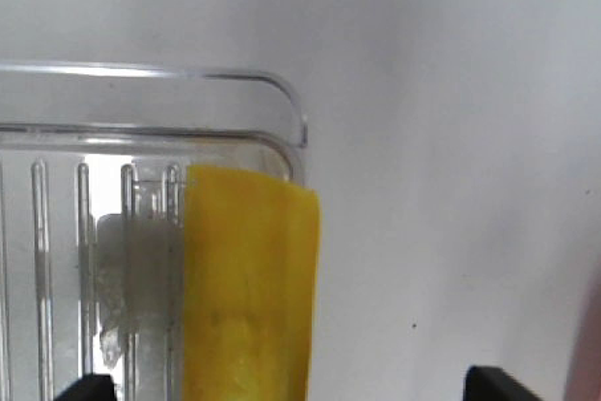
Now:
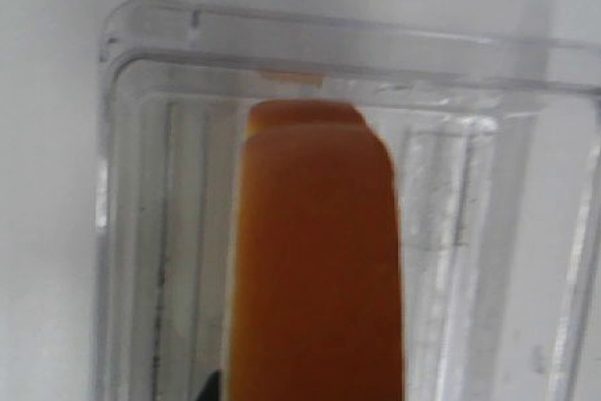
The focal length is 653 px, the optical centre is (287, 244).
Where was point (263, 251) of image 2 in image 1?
moved
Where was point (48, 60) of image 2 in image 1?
out of view
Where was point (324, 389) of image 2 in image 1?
moved
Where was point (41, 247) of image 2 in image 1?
out of view
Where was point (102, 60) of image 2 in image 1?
out of view
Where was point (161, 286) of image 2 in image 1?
out of view
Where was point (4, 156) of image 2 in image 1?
out of view
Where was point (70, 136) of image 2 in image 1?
out of view
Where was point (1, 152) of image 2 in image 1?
out of view
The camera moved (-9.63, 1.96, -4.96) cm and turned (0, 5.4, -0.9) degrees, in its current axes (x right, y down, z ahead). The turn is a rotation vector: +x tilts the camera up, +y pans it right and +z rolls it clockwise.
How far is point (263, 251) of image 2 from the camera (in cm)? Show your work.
Same point in image 1: it moved, so can't triangulate
Depth by eye ≈ 7.0 cm
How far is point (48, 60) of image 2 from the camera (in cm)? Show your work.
Same point in image 1: out of view, so can't triangulate
Depth by eye ≈ 18.9 cm
